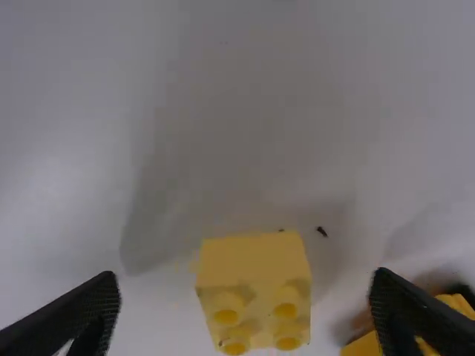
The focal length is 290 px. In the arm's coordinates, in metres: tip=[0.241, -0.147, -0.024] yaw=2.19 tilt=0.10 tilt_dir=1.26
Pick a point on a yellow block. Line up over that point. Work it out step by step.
Yellow block: at (254, 271)
Spot straight below the gripper: (245, 285)
Error right in the image ≈ 0.002 m
Error up in the image ≈ 0.018 m
Image right, in the arm's axes = (cos(yaw), sin(yaw)) = (cos(2.19), sin(2.19)) = (-0.580, 0.814)
Image up, in the arm's axes = (-sin(yaw), cos(yaw)) = (-0.814, -0.580)
Move = error right × image right + error up × image up = 0.002 × (-0.580, 0.814) + 0.018 × (-0.814, -0.580) = (-0.016, -0.009) m
New position = tip + move = (0.241, -0.147) + (-0.016, -0.009) = (0.225, -0.156) m
Distance to move = √((-0.016)² + (-0.009)²) = 0.018 m
Lined up before moving (within 0.02 m)? 0.018 < 0.02, so yes
